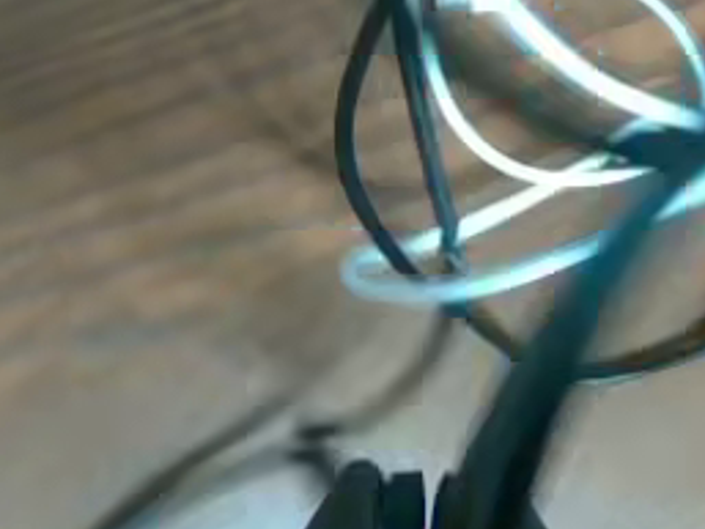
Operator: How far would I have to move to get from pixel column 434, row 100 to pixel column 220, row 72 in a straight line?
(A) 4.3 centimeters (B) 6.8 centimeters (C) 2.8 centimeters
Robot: B
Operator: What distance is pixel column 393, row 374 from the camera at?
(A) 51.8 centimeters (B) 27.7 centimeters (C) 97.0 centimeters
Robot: B
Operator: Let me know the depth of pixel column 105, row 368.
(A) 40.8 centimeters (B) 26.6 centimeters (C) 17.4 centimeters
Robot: B
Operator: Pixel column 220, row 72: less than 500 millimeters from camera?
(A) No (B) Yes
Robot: B
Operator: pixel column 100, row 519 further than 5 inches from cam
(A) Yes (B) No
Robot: A
